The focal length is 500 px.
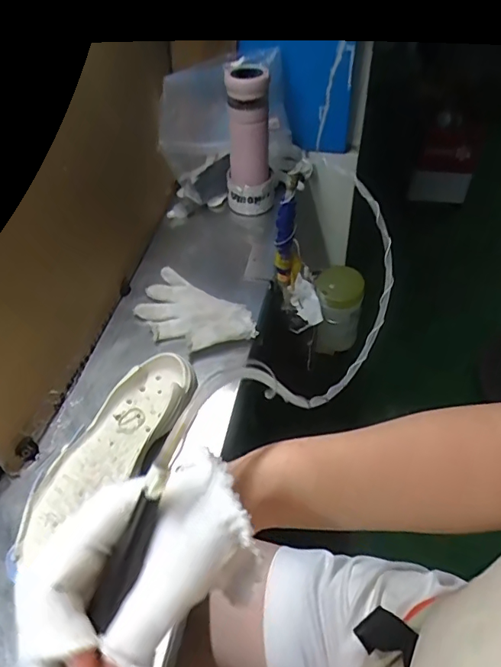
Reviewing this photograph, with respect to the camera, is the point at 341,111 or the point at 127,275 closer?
the point at 127,275

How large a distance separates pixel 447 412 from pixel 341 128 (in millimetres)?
825

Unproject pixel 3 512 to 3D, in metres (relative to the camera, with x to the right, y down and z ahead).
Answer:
(-0.268, 0.195, 0.546)

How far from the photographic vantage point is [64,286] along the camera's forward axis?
687mm

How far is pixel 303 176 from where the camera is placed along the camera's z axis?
3.335 feet

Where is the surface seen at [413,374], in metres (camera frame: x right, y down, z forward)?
(0.583, 0.146, 1.797)

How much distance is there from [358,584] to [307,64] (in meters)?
0.842

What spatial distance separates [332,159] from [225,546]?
3.111ft

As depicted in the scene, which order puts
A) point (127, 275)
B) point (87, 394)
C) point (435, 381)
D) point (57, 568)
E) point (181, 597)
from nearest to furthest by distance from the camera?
point (181, 597), point (57, 568), point (87, 394), point (127, 275), point (435, 381)

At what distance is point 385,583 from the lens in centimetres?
48.7

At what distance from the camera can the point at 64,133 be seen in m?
0.694

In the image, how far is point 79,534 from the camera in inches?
10.13

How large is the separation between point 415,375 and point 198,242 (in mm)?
1133

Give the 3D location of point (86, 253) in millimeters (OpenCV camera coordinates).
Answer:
(-235, -114, 721)

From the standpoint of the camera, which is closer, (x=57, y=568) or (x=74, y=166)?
(x=57, y=568)

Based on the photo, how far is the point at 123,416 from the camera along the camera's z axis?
59.6cm

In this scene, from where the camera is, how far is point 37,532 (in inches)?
20.15

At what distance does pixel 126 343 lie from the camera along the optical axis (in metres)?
0.704

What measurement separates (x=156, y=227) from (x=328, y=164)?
401 millimetres

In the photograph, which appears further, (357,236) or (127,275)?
(357,236)

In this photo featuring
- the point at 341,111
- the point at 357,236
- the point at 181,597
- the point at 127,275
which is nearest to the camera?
the point at 181,597

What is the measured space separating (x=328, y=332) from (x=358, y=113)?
45.5cm

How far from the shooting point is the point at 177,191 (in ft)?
2.987
